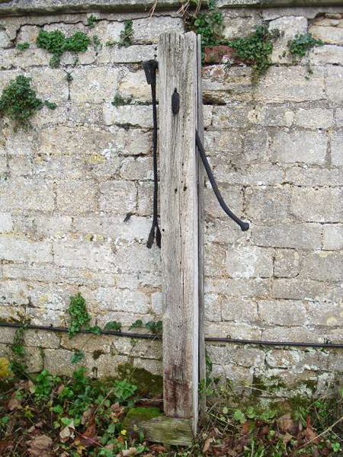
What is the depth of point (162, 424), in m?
2.55
